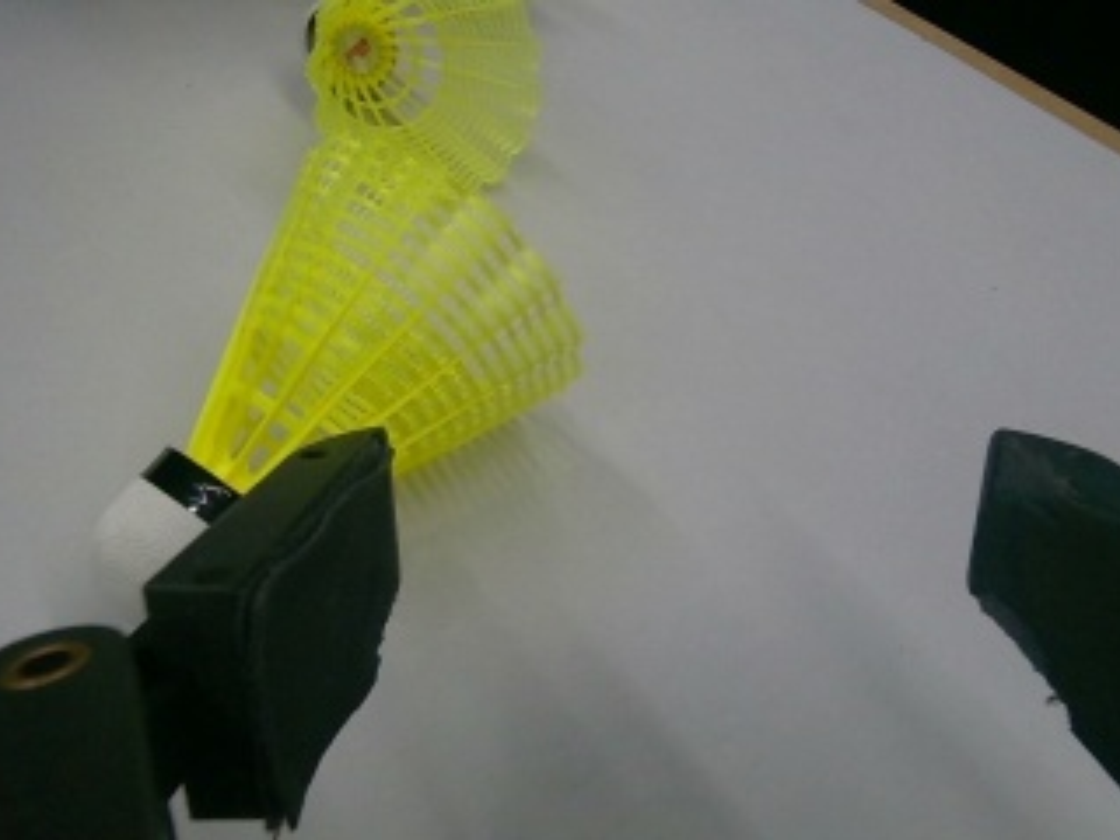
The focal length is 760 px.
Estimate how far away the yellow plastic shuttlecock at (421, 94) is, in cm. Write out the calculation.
Actual span: about 6.2 cm
Edges: (316, 94), (540, 94)
Span in the image = 540 - 316 = 224 px
Depth = focal length * actual span / span in the image = 760 * 6.2 / 224 = 21.0 cm
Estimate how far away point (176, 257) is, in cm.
18.0
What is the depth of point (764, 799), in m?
0.128
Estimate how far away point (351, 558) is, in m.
0.079
